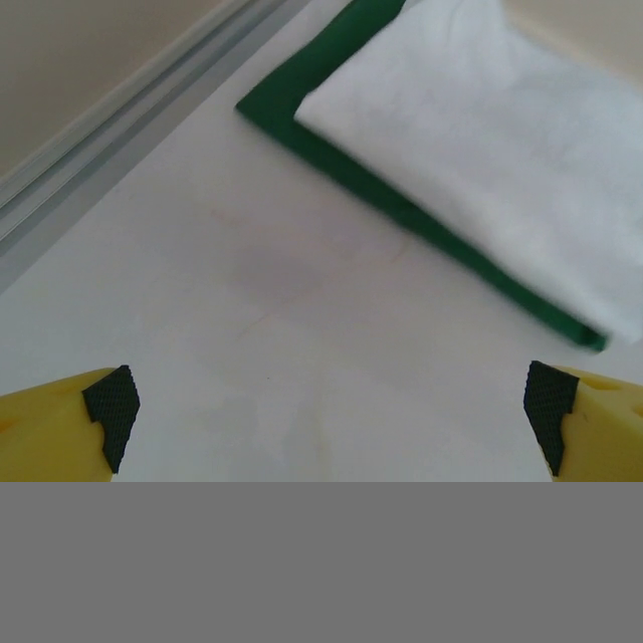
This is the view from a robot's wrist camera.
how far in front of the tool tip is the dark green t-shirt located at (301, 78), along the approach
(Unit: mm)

246 mm more.

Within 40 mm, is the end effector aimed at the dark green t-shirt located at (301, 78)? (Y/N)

N

